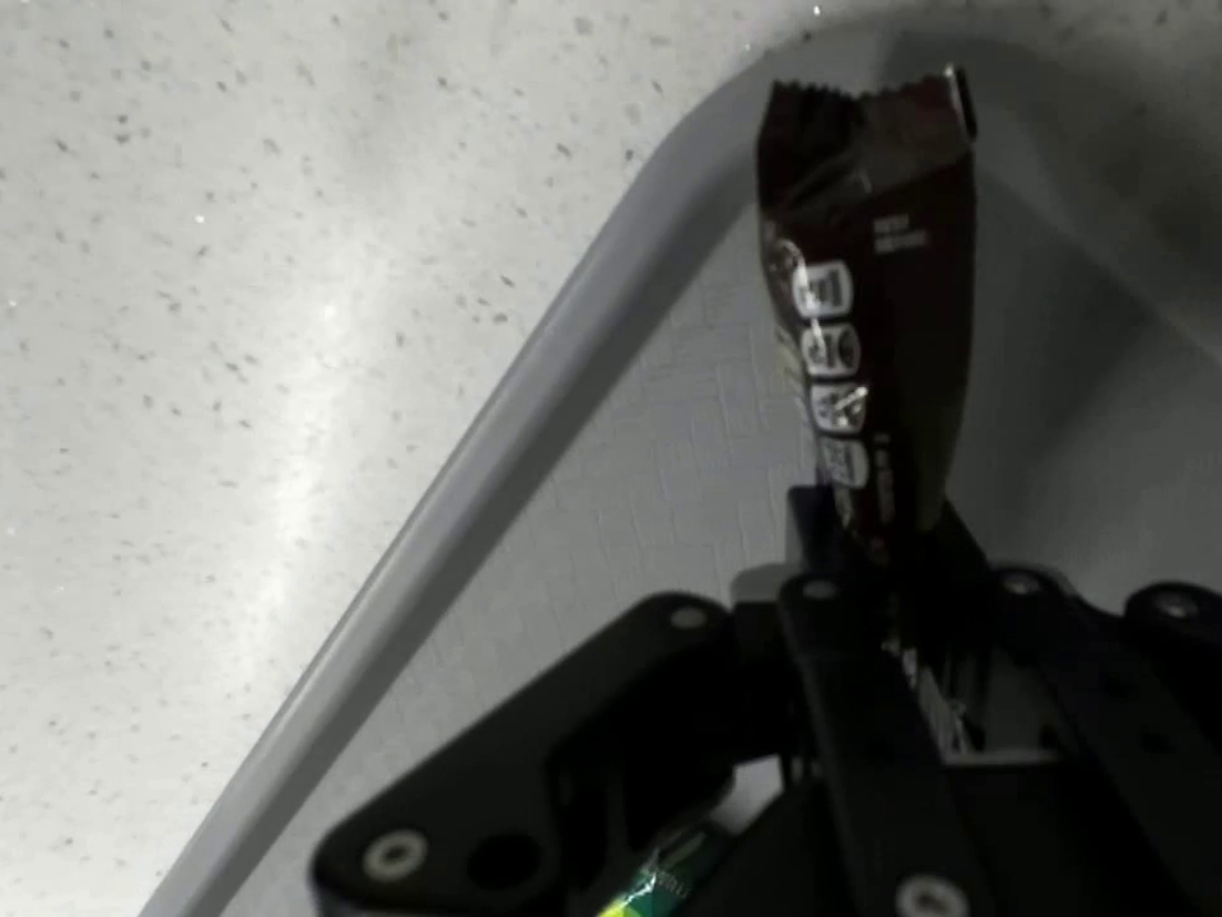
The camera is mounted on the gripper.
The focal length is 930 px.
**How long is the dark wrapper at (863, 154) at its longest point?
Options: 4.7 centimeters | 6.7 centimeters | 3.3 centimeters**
6.7 centimeters

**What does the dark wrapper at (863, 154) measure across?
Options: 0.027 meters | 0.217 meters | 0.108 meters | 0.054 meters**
0.027 meters

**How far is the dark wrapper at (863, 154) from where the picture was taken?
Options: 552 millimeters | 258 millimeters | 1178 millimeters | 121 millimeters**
121 millimeters

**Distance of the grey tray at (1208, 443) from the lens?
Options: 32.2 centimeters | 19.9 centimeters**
19.9 centimeters

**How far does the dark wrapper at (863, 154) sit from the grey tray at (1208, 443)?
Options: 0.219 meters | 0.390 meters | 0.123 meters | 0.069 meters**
0.123 meters

